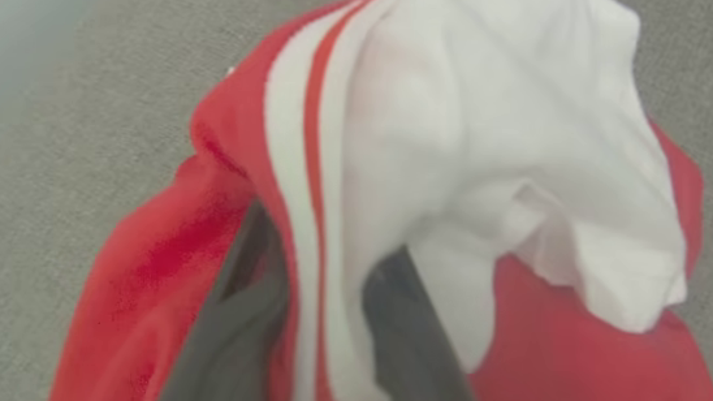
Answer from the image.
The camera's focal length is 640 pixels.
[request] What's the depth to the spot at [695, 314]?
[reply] Depth: 231 millimetres.
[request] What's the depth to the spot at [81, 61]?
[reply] Depth: 325 millimetres.
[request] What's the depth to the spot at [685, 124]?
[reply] Depth: 252 millimetres.
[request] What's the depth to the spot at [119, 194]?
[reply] Depth: 286 millimetres.
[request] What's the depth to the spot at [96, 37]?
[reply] Depth: 329 millimetres.
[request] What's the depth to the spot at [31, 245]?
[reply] Depth: 289 millimetres.
